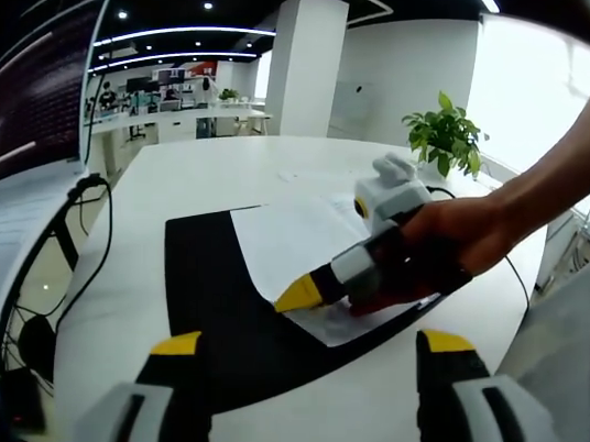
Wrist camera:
Tell me the distance from the viewpoint to the folder near (211, 285). Answer in millimeters. 255 mm from the camera.
How far apart are the page near (288, 242) and the folder near (211, 285) in real space, point to point in millimeters? Looks like 133 mm.
If I drew a straight line from pixel (304, 140) to pixel (416, 47), how long would it be in millimeters? 2587 mm
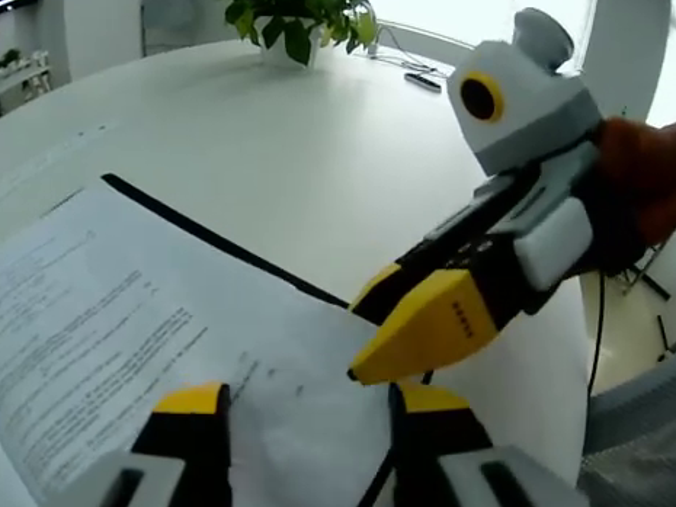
Tell me the distance from the viewpoint to pixel (380, 90). Answer in millimeters. 551 mm from the camera.
How far apart are pixel (313, 484) and pixel (380, 90) in real space, point to point in millimeters? Looks like 625 mm.
If I drew a straight line from pixel (96, 47) to pixel (534, 154), how long would it be in millimeters? 2859 mm
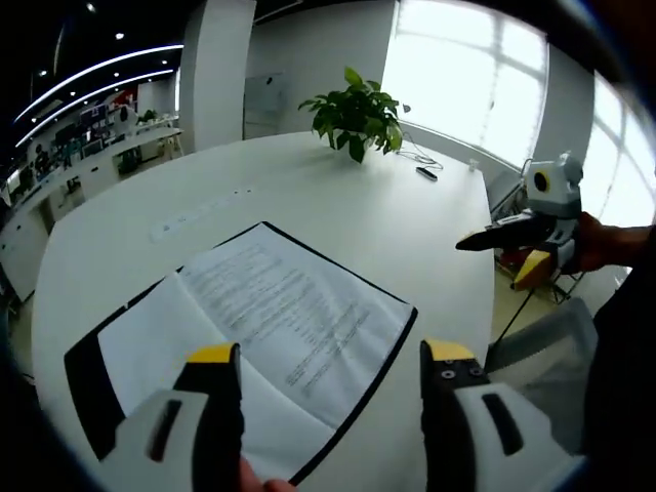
Tell me the distance from the viewpoint to the folder near (255, 308). Answer in millimeters. 247 mm from the camera.
How far apart are pixel (320, 332) and the folder near (255, 308) in real space, point to point in millimeters? Looks like 85 mm.
If I drew a straight line from pixel (465, 121) to pixel (321, 325), how long would it be in millimeters? 2362 mm
